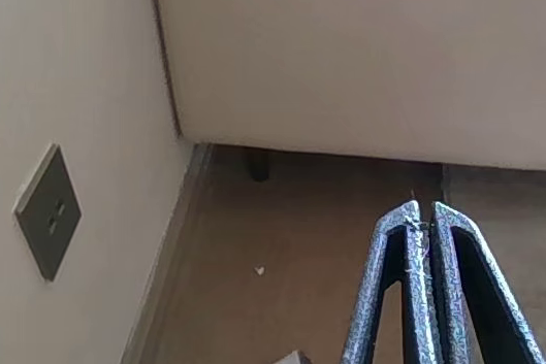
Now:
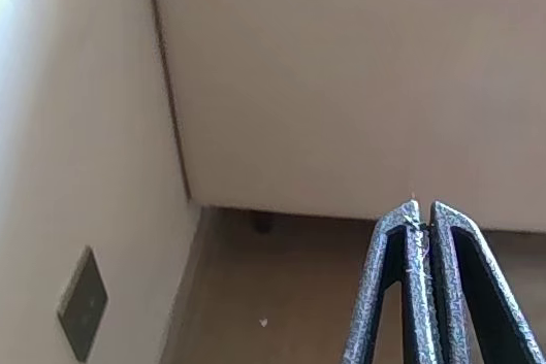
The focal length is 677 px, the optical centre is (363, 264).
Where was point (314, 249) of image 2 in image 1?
[315, 196]
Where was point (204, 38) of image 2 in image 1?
out of view
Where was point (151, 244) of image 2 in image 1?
[133, 168]
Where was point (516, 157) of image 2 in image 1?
[538, 80]
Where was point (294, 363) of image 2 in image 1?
[293, 313]
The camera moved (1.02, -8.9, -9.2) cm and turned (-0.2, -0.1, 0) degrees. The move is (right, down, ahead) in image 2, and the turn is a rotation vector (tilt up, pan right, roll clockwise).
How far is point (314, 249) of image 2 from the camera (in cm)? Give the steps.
Same point in image 1: (315, 196)
Lens distortion: small
Corrected for the turn = (315, 196) rotated by (0.2, 0.1, 0) degrees = (316, 194)
Parallax in y = 194 - 249 = -55 px
Pixels from centre = 194 - 264 = -70 px
Depth = (focal length * move down - pixels from centre * move ahead) / parallax = (677 * (-8.9) - (-70) * (-9.2)) / (-55) = (-6025.3 - 644) / (-55) = -6669.3 / (-55) = 121.3 cm
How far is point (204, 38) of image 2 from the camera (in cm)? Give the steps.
Same point in image 1: out of view, so can't triangulate
Depth by eye ~ 84.4 cm
